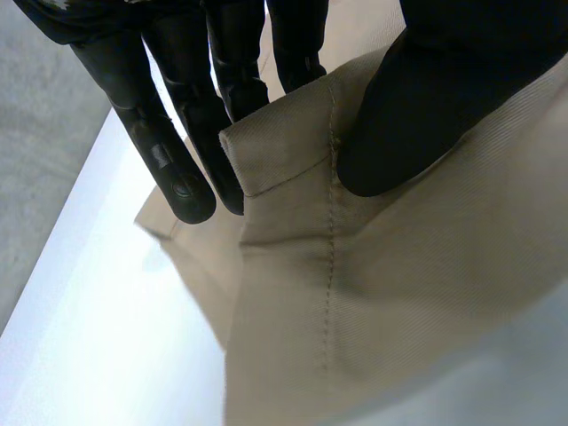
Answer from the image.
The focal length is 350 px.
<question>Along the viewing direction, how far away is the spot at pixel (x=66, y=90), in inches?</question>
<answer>Approximately 19.5 inches.</answer>
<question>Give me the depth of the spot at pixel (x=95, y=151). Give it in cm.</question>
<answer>Approximately 49.4 centimetres.</answer>
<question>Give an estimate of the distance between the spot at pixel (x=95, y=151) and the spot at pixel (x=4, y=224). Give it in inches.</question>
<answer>Approximately 5.7 inches.</answer>
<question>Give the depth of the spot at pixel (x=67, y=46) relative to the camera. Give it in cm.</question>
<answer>Approximately 49.7 centimetres.</answer>
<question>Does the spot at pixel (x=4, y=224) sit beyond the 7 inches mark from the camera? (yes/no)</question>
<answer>Yes.</answer>
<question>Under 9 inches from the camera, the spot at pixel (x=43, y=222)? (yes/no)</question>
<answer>No.</answer>
